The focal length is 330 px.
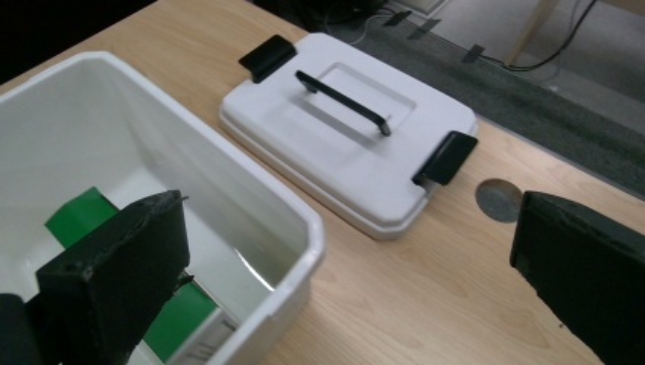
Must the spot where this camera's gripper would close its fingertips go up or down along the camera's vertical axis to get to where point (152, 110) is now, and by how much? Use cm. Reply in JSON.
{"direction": "up", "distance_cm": 5.8}

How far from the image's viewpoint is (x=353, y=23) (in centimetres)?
148.0

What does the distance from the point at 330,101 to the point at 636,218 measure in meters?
0.313

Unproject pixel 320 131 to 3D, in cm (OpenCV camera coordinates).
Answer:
(-0.2, -5.0, 32.9)

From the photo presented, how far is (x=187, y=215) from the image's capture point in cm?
31.2

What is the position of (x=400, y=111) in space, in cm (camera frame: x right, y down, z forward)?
(8.3, -7.4, 34.7)

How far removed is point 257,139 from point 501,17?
1.620 meters

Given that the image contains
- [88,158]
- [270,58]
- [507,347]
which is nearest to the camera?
[507,347]

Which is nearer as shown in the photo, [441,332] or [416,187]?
[441,332]

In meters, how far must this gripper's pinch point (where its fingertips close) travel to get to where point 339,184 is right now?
0.187

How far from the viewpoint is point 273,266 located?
281 millimetres

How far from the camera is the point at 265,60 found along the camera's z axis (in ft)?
1.213

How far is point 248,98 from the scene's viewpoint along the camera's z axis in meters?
0.353

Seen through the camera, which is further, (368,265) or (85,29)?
(85,29)

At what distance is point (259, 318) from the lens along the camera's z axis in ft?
0.484

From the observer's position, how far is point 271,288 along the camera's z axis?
279 millimetres

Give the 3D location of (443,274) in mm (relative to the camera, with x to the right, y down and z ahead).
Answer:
(105, 80, 284)

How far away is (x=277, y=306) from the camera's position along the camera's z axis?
15.1cm

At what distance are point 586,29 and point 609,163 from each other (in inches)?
29.02

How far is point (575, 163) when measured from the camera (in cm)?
108.6

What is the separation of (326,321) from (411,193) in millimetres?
130

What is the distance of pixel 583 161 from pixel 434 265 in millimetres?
1120

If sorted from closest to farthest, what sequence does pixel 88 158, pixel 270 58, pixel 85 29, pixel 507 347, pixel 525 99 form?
pixel 507 347, pixel 88 158, pixel 270 58, pixel 85 29, pixel 525 99

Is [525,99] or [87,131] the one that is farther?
[525,99]

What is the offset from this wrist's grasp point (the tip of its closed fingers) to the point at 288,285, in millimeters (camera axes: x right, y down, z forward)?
(-25, 42, 43)

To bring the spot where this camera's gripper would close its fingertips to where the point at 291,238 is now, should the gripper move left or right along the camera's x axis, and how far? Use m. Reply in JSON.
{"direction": "left", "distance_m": 0.028}

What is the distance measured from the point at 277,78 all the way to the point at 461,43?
1314 millimetres
